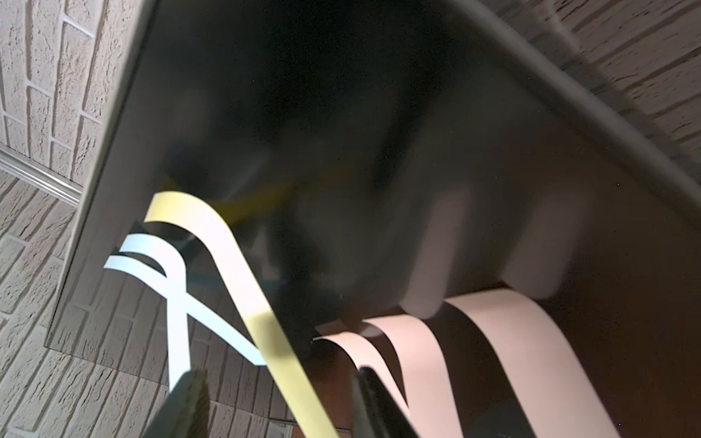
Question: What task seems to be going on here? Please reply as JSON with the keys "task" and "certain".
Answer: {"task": "possibly removing or attaching curled paper strips on a dark screen", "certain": false}

Question: Camera distance of the surface at 365,396?
Answer: about 3.5 inches

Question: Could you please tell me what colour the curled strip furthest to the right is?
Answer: The curled strip furthest to the right is pale pink.

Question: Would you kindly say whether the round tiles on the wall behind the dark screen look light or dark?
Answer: The wall actually has a pattern of rectangular bricks rather than round tiles, and it looks light.

Question: How far from the camera would you say the surface at 400,85 is?
Answer: about 2.3 inches

